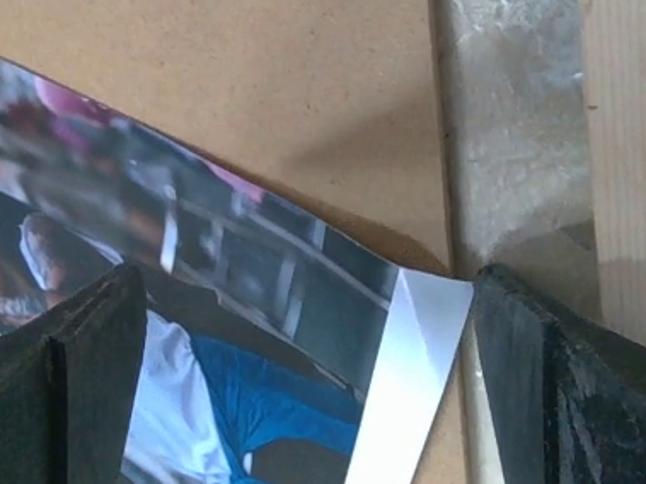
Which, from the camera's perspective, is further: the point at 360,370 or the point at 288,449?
the point at 288,449

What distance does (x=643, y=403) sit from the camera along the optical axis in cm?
8.1

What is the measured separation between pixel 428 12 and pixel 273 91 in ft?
0.13

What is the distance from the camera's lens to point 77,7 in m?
0.18

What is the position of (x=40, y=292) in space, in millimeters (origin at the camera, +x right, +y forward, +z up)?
(-89, 233, -16)

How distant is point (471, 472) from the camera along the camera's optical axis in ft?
0.58

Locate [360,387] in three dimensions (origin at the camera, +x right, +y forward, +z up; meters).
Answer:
(0.009, 0.179, -0.035)

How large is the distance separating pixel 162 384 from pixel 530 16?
5.88 inches

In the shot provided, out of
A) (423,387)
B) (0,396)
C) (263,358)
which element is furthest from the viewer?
(263,358)

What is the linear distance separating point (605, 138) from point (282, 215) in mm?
80

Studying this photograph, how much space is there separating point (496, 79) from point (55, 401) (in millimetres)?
91

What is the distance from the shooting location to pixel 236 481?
0.729 feet

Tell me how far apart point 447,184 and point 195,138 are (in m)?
0.06

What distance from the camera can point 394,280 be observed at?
161 mm

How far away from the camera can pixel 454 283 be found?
0.505ft

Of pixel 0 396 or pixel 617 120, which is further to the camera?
pixel 617 120

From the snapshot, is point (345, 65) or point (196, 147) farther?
point (196, 147)

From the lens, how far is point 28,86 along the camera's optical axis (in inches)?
7.70

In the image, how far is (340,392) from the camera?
183 mm

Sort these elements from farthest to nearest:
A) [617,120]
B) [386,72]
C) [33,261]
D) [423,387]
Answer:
[33,261] → [423,387] → [386,72] → [617,120]

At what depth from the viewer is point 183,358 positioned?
0.688 feet

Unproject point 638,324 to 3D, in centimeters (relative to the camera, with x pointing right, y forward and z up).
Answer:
(5.0, 11.8, -1.3)

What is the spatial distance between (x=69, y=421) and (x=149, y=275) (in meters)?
0.10
